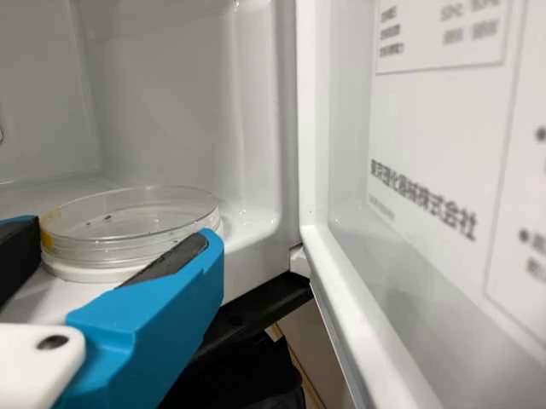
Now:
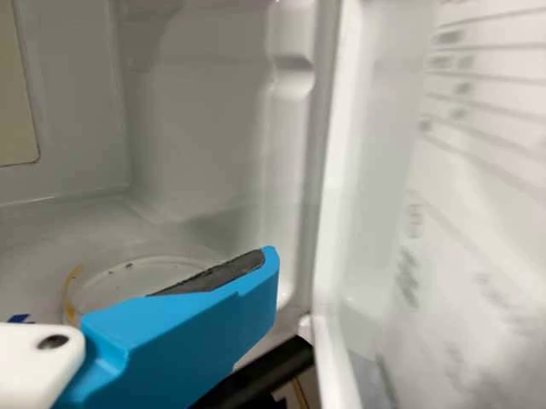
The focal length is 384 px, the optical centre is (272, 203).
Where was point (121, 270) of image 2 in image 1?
moved
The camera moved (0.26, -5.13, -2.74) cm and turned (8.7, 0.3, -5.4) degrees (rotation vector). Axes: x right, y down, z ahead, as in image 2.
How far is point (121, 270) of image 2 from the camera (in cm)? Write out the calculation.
Same point in image 1: it moved, so can't triangulate
Estimated depth ≈ 24.9 cm
